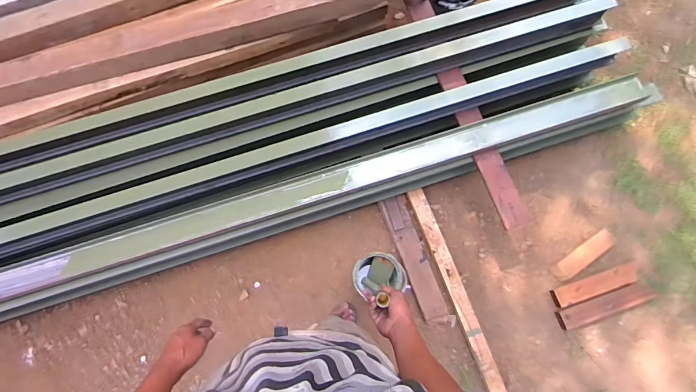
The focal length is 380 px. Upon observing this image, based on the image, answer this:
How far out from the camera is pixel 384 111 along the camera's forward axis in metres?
1.498

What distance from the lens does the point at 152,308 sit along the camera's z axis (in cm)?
148.3

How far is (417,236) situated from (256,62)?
948mm

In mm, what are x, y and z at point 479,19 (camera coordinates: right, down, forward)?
(496, -669, 1439)

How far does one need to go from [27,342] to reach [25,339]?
1.2 centimetres

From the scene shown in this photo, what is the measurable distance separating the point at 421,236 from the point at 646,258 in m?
0.999

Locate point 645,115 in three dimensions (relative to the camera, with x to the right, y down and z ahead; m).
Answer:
(1.333, -0.362, 1.703)

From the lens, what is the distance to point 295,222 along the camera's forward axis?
1491 mm

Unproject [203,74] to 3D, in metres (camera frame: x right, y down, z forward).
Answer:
(-0.564, -0.477, 1.486)

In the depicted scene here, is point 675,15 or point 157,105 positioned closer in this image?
point 157,105

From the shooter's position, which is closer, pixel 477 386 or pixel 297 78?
pixel 477 386

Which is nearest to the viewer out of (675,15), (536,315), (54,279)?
(54,279)

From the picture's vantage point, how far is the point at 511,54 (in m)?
1.508

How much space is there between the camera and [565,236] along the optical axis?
1.596 m

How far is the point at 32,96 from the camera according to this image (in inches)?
52.67

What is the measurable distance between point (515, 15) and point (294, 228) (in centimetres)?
118.0

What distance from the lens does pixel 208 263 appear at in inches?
60.75

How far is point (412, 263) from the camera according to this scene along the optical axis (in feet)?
4.920

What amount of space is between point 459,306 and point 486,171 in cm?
53.0

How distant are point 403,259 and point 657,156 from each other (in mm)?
1267

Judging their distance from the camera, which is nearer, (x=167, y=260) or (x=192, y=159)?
(x=167, y=260)

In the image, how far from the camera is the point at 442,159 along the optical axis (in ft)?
4.541

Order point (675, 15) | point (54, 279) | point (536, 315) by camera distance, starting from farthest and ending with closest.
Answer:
point (675, 15)
point (536, 315)
point (54, 279)
